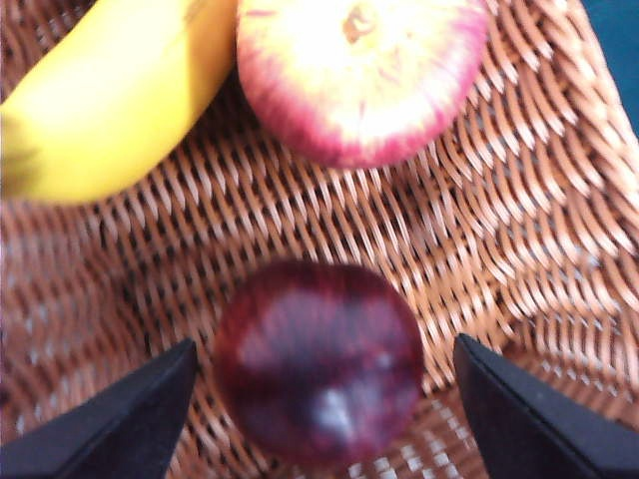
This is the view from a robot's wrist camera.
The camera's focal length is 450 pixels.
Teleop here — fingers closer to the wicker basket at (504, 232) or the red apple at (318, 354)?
the red apple
